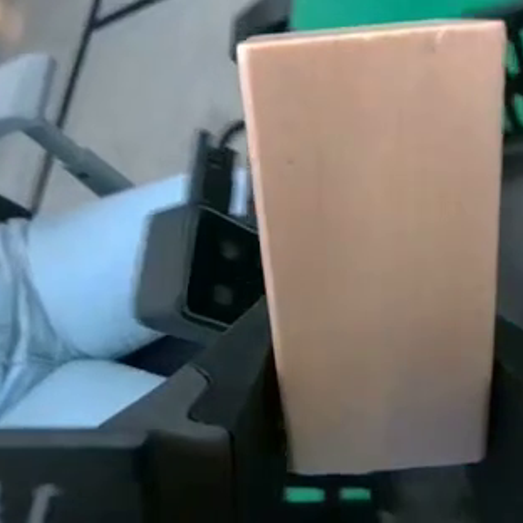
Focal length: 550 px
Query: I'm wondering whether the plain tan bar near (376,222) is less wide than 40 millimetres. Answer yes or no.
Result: Yes
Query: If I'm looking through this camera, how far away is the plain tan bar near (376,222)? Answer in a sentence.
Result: The plain tan bar near (376,222) is at a depth of 6.7 centimetres.
